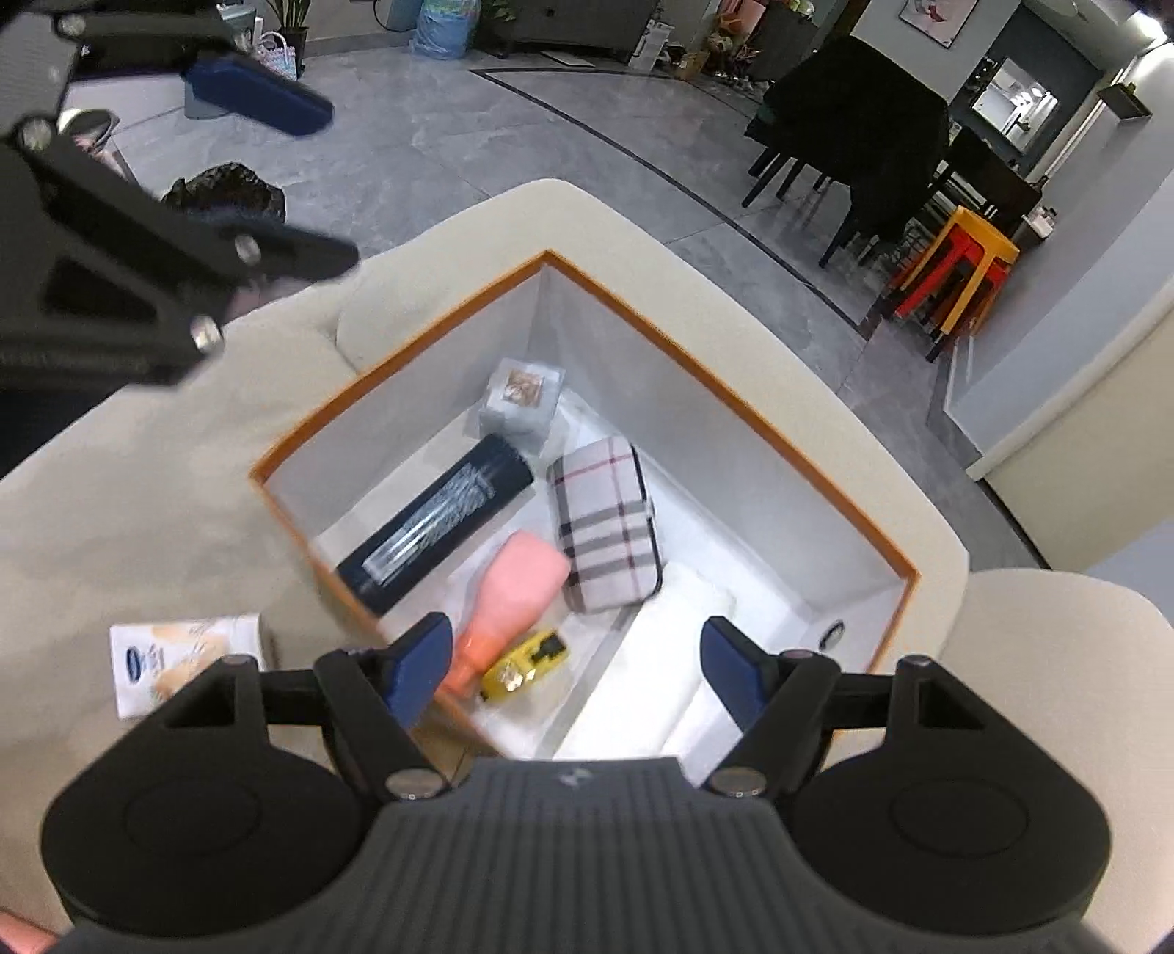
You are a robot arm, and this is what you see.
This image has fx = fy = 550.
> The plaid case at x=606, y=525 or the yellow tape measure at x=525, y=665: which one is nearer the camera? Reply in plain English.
In the depth comparison of the plaid case at x=606, y=525 and the yellow tape measure at x=525, y=665, the closer one is the yellow tape measure.
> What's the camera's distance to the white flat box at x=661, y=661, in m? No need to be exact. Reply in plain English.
The white flat box at x=661, y=661 has a depth from the camera of 0.31 m.
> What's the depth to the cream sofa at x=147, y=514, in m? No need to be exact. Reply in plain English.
Relative to the camera, the cream sofa at x=147, y=514 sits at a depth of 0.29 m.
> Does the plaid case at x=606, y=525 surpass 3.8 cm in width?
Yes.
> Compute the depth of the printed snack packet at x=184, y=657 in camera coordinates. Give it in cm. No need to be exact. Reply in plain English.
Along the camera's viewing axis, the printed snack packet at x=184, y=657 is 24 cm out.
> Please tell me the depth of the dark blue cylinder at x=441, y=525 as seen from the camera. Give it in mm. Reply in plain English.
From the viewpoint of this photo, the dark blue cylinder at x=441, y=525 is 309 mm away.
